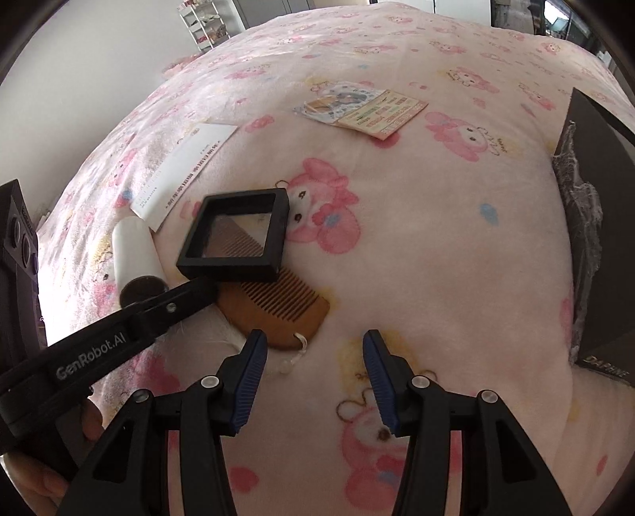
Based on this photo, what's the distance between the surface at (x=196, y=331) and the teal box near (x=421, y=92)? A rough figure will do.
not in the image
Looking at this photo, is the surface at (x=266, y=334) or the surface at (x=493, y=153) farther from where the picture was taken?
the surface at (x=493, y=153)
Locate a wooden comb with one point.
(x=274, y=310)
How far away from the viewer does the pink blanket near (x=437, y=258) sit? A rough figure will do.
~13 centimetres
